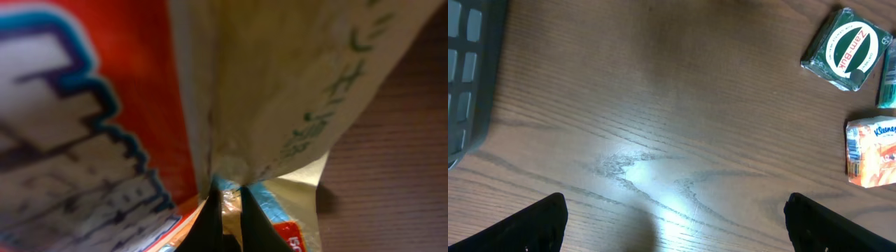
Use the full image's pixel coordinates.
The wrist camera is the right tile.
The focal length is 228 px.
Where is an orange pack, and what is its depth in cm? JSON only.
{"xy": [872, 151], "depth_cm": 24.2}
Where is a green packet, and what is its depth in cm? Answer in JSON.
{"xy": [847, 48], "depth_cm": 23.0}
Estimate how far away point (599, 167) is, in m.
0.270
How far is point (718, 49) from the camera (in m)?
0.250
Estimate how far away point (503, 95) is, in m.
0.252
